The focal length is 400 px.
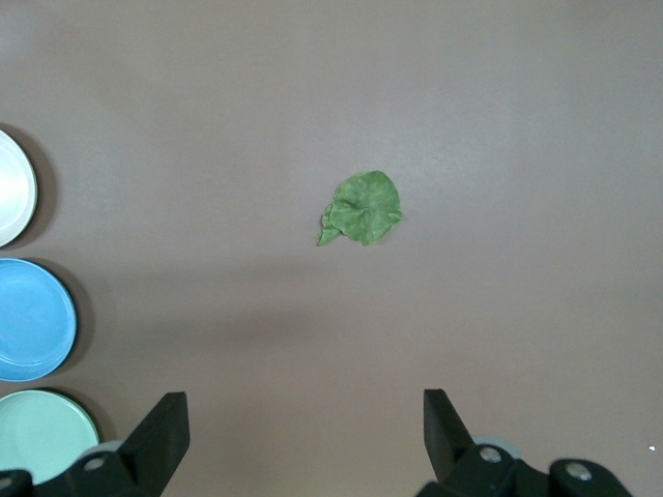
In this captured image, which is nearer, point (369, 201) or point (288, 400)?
point (369, 201)

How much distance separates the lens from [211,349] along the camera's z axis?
0.645m

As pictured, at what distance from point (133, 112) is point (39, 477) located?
2.043ft

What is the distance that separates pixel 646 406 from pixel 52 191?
100.7cm

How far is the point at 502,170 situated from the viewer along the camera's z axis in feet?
1.977

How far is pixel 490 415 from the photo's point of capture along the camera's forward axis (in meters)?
0.650

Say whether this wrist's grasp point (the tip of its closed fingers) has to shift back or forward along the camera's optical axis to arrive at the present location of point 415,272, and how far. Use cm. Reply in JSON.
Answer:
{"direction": "forward", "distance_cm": 46.0}

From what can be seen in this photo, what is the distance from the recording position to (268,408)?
656 millimetres

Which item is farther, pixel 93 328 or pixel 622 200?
pixel 93 328

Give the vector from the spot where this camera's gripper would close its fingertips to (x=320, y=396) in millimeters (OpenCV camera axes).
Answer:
(-11, 178, 487)

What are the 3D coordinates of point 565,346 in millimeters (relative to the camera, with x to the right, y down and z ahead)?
(368, 153, 633)

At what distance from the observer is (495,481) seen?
9.4cm

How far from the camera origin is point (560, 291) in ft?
2.044

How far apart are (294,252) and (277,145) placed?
0.539 ft

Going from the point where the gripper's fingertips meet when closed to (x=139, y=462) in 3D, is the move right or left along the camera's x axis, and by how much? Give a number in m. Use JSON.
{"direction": "left", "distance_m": 0.045}

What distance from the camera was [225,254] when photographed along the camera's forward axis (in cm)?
62.6

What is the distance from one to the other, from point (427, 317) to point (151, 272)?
44.1 cm

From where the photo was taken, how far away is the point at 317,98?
23.44 inches

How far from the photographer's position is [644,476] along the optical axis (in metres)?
0.657

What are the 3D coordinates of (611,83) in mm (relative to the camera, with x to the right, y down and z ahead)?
(408, -246, 583)

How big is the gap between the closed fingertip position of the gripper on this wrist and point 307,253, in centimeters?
46.4

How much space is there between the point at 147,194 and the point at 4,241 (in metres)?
0.229

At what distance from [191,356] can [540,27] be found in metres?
0.730

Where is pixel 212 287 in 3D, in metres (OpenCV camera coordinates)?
(-0.191, 0.059, 0.633)
